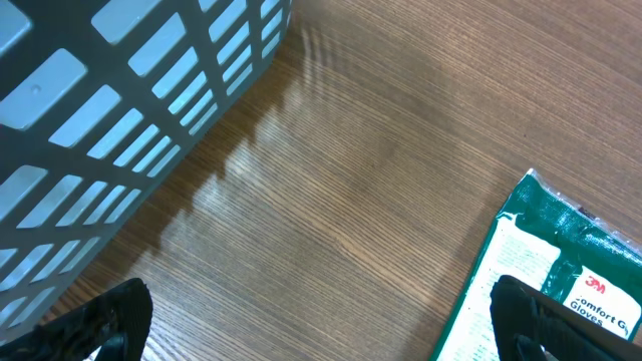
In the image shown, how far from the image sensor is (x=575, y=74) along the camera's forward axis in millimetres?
303

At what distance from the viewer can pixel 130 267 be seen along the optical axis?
241mm

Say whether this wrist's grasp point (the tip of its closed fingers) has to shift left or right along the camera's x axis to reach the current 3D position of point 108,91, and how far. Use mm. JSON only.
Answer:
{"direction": "left", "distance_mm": 78}

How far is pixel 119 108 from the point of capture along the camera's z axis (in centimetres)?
12.8

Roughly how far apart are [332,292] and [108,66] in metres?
0.203

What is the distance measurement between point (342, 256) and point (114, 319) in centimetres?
19.1

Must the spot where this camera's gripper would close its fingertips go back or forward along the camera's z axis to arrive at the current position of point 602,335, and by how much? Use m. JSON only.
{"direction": "back", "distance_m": 0.031}

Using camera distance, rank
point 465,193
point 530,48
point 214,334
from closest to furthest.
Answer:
point 214,334 → point 465,193 → point 530,48

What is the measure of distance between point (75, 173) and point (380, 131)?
21.2 cm

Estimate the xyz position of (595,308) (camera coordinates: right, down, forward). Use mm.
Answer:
(209, 98, 248)

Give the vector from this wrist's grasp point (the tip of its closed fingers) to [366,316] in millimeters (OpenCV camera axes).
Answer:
(34, 69, 152)

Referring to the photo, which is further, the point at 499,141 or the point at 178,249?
the point at 499,141

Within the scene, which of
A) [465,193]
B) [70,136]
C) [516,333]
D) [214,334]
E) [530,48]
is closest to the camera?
[516,333]

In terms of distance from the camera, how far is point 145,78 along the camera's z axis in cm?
13.0

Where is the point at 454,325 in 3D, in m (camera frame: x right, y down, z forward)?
(0.100, 0.110, 0.246)

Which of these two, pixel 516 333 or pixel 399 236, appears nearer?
pixel 516 333

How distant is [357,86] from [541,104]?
170 millimetres

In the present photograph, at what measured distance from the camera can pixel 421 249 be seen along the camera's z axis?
26.0 centimetres

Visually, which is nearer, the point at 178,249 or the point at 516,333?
the point at 516,333

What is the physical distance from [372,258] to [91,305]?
0.206 meters

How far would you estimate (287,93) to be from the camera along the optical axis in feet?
0.906

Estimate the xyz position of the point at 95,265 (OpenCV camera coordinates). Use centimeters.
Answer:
(-16.8, 6.2, 23.8)

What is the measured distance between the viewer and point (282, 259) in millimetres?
250

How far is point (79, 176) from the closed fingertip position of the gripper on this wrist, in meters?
0.116

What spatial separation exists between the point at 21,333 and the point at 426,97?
346 millimetres

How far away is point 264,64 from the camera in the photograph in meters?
0.252

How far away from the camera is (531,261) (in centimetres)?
25.3
